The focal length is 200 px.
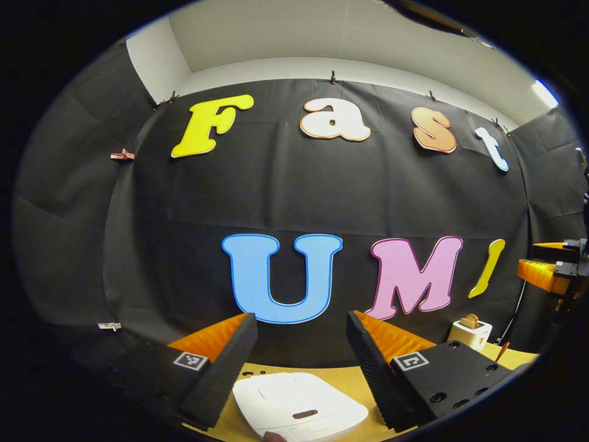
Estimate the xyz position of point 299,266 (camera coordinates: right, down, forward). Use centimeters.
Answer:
(1.3, 13.9, 51.2)

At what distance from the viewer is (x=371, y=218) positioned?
50.9 centimetres

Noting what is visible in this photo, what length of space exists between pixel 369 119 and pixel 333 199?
1.203 ft

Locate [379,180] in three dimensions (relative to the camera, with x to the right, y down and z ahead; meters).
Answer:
(0.244, -0.135, 0.518)

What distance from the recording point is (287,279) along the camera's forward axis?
1.679ft

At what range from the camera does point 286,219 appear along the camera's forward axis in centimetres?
52.0

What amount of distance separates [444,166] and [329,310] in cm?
64.7

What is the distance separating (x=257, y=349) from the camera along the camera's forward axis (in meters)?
0.547

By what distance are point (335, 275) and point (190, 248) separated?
0.431m

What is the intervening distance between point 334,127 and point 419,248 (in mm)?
496

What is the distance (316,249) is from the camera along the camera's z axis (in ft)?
1.664

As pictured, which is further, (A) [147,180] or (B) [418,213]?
(A) [147,180]

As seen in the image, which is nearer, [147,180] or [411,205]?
[411,205]

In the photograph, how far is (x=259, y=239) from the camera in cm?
51.4

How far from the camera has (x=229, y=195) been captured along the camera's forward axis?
1.747 feet

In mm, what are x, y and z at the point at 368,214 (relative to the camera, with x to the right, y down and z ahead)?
(202, -21, 510)

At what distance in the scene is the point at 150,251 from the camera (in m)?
0.526

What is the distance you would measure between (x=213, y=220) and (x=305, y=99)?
1.858ft

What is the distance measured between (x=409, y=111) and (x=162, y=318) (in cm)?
127.9

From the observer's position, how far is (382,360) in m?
0.062
